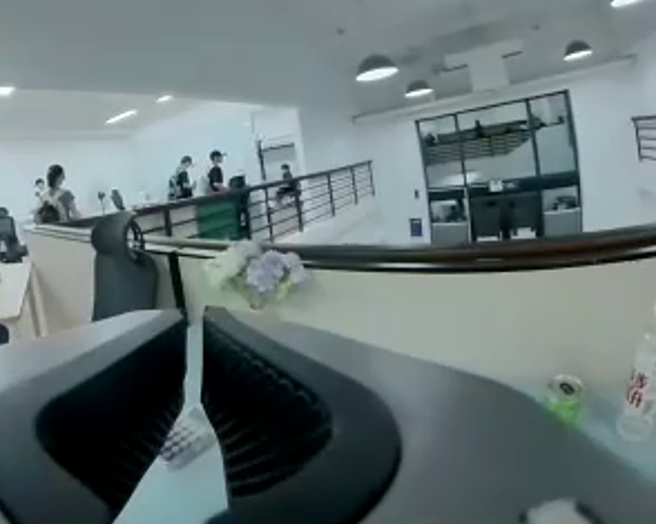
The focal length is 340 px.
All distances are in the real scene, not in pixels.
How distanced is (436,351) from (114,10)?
3234 mm

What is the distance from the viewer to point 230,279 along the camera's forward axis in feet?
2.764

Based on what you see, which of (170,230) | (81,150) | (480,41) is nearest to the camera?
(170,230)

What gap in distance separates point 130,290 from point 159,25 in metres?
2.819

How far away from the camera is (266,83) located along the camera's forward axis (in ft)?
13.041

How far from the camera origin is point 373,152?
7.089m

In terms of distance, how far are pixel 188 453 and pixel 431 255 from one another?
24.55 inches

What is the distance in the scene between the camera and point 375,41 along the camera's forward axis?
190.99 inches

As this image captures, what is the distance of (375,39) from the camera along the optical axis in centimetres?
477.0

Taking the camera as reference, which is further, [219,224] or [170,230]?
[219,224]

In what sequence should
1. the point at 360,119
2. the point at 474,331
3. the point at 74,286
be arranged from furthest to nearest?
the point at 360,119, the point at 74,286, the point at 474,331

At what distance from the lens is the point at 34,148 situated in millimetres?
3902

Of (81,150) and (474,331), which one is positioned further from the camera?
(81,150)

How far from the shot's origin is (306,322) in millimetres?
938

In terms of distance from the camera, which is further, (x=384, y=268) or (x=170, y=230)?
(x=170, y=230)

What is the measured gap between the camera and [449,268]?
756mm

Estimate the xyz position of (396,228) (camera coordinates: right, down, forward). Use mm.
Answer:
(1437, -666, 7493)

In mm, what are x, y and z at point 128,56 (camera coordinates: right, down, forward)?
(-1683, -1759, 2185)

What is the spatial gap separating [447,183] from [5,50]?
7.452 m

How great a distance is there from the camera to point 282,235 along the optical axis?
4.895m

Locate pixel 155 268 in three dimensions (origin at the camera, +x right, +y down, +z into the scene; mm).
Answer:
(-529, 46, 985)

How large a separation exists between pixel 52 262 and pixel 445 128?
702.2 cm

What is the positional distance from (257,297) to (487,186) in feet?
22.524
